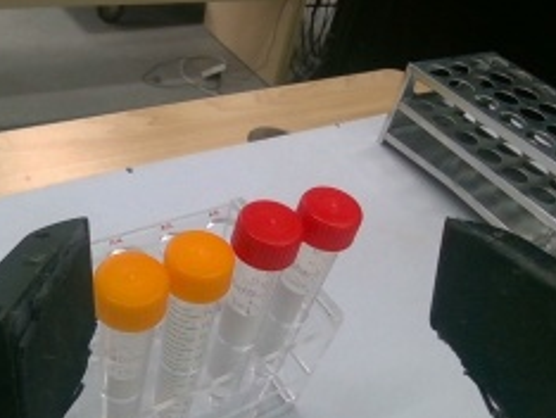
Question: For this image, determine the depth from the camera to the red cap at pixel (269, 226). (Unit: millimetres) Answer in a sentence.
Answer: Its depth is about 155mm.

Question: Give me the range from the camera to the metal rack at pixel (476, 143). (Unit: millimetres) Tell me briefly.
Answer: Roughly 389mm from the viewpoint.

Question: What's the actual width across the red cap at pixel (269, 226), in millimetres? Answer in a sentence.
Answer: It's about 20mm across.

